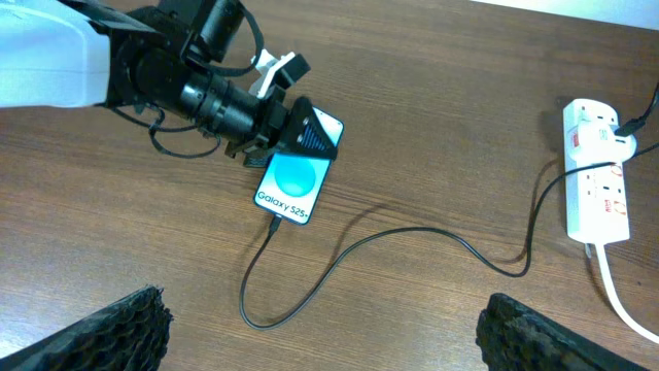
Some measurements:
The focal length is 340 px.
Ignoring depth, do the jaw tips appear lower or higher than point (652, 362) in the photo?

Higher.

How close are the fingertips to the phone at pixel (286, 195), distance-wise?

Around 12.8 in.

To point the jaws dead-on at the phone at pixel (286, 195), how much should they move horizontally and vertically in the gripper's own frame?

2.0 in left; 4.5 in down.

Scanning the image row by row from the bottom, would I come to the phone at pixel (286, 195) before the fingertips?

No.

